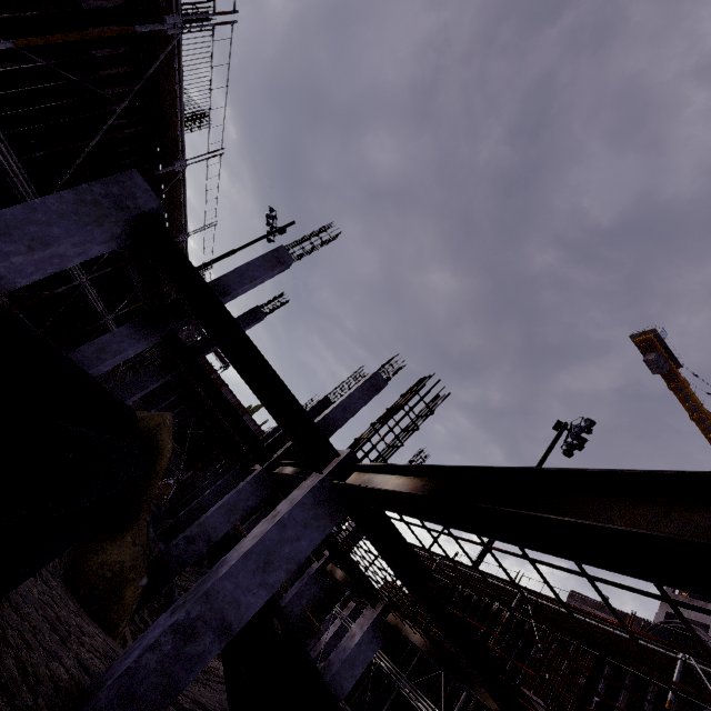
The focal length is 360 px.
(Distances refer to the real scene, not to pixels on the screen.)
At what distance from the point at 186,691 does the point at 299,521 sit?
4455 millimetres

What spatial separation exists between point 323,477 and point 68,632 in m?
4.04

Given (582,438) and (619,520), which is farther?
(582,438)

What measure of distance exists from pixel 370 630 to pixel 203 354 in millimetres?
11004

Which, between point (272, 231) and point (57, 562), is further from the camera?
point (272, 231)

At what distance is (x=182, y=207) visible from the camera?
12695 millimetres

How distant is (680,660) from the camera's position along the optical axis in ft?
23.3

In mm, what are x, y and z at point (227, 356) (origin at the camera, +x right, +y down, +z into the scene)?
(-1841, 8, 5102)

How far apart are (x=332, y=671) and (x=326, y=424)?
19.8ft

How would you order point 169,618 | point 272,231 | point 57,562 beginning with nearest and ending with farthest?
point 169,618
point 57,562
point 272,231

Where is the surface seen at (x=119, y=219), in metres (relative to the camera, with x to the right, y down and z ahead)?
(-3.13, -1.81, 4.72)

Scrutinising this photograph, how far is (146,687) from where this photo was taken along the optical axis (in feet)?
12.0

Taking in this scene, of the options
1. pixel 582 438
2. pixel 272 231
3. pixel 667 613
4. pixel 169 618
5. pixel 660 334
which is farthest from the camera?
pixel 660 334

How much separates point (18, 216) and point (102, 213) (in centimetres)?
85

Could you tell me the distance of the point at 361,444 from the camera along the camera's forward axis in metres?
5.33

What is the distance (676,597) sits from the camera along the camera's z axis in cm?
3067

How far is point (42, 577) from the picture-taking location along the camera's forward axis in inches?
217

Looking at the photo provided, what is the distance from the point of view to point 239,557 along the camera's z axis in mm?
4301

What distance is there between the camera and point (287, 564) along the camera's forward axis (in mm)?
4457

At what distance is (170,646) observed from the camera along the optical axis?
12.5 ft

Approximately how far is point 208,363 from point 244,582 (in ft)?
128

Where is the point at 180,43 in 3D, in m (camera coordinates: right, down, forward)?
(-3.83, -6.81, 7.77)

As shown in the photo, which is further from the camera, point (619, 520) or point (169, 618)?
point (169, 618)
